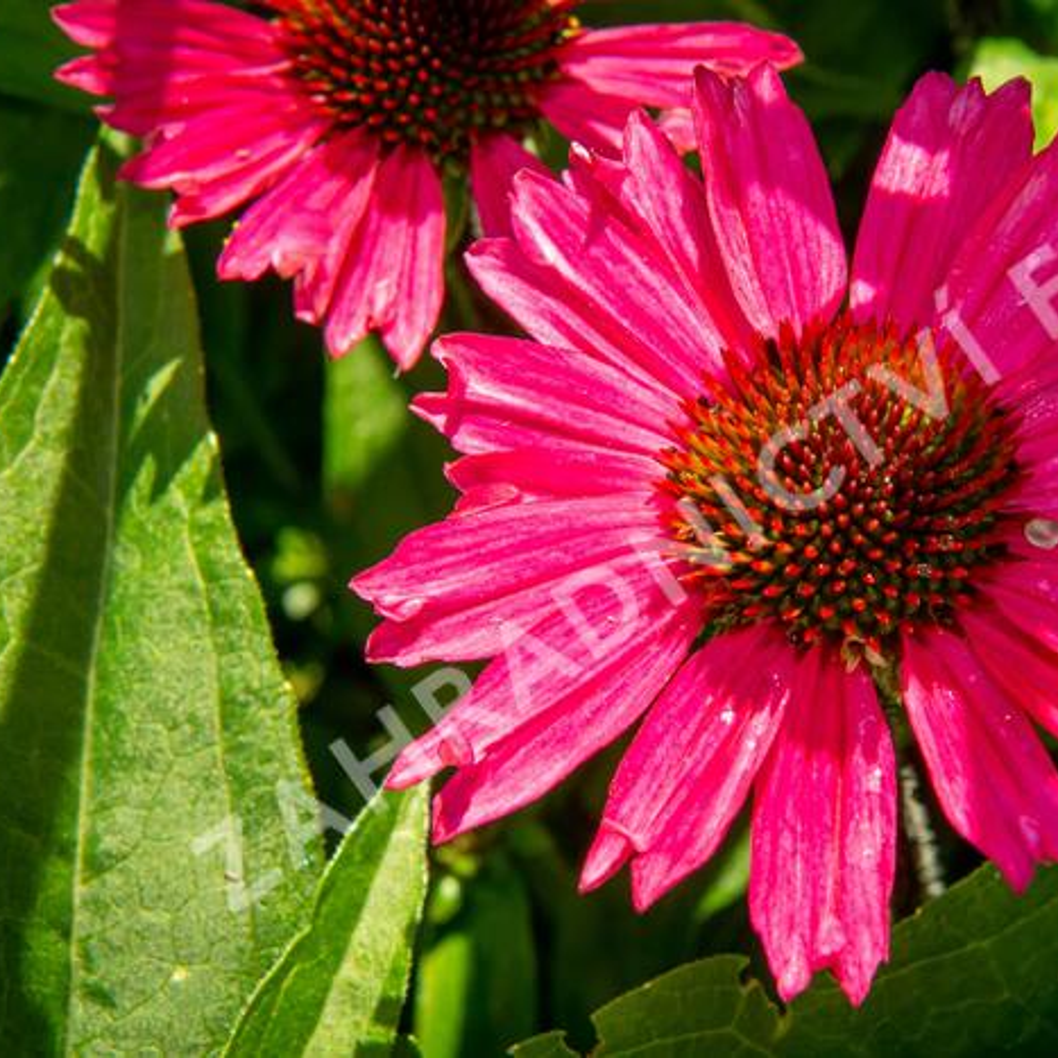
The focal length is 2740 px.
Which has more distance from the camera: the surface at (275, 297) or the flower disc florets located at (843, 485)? surface at (275, 297)
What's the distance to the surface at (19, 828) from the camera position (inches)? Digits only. 10.1
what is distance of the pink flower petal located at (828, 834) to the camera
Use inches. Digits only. 9.7
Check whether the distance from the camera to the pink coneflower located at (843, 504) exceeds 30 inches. No
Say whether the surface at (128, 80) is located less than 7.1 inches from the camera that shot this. No
